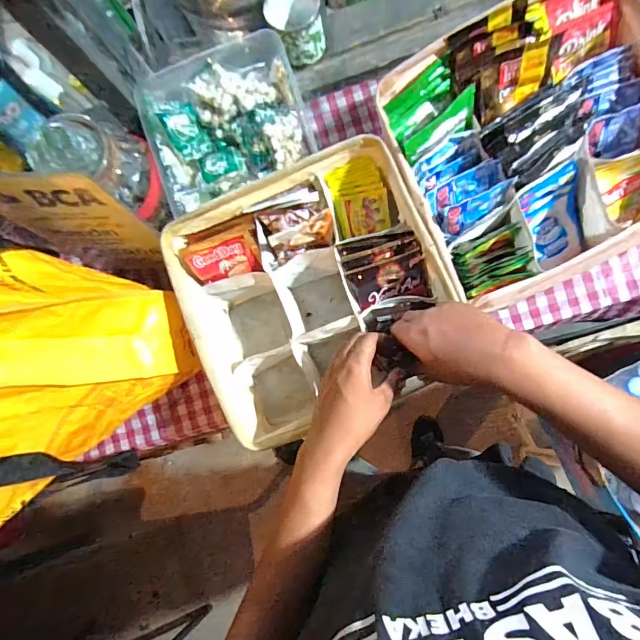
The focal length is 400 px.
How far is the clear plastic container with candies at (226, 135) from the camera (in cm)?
52.4
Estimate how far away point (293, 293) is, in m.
0.431
